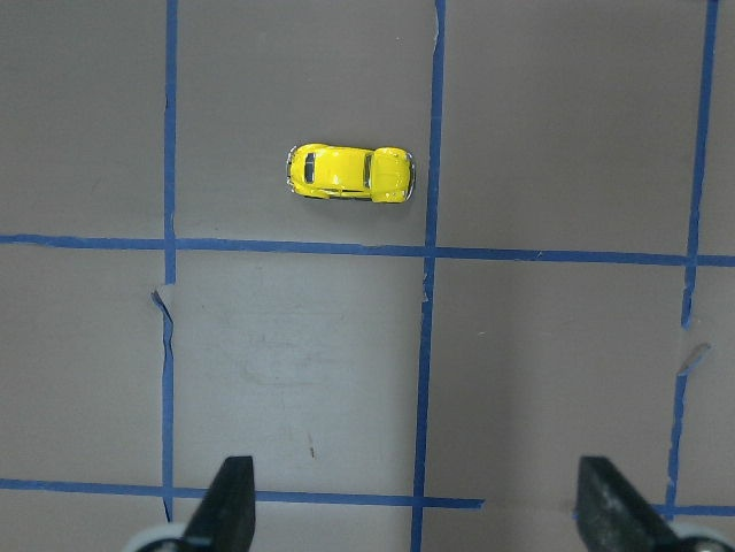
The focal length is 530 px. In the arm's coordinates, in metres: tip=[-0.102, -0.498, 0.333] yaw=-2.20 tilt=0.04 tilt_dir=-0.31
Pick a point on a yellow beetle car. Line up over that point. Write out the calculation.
Yellow beetle car: pixel (325, 171)
Where the gripper would land: (389, 314)
Offset right in the picture: about -0.053 m
Offset up in the picture: about 0.127 m
Picture right, in the arm's axes = (cos(yaw), sin(yaw)) = (cos(-2.20), sin(-2.20)) = (-0.589, -0.808)
Picture up, in the arm's axes = (-sin(yaw), cos(yaw)) = (0.808, -0.589)
Move = offset right * picture right + offset up * picture up = -0.053 * (-0.589, -0.808) + 0.127 * (0.808, -0.589) = (0.134, -0.032) m
New position = tip + move = (-0.102, -0.498) + (0.134, -0.032) = (0.032, -0.530) m
Distance to move = sqrt(0.134^2 + (-0.032)^2) = 0.138 m
Lined up already (within 0.02 m)? 0.138 >= 0.02, so no
